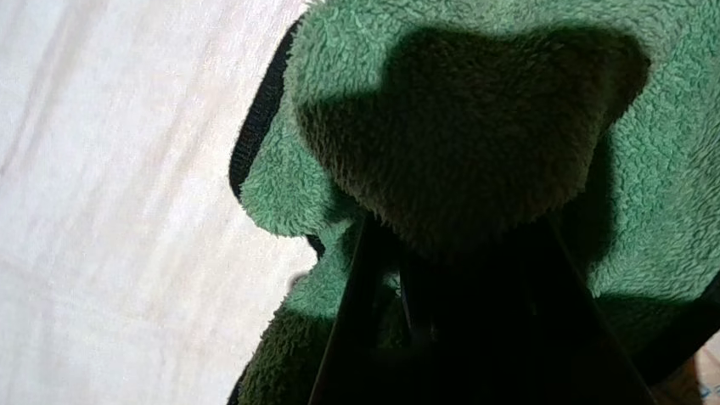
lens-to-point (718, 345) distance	6.1 inches
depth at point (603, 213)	4.4 inches
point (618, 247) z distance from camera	4.4 inches
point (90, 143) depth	7.0 inches
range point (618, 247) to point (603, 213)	0.3 inches
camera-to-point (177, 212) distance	6.9 inches
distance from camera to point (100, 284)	7.2 inches
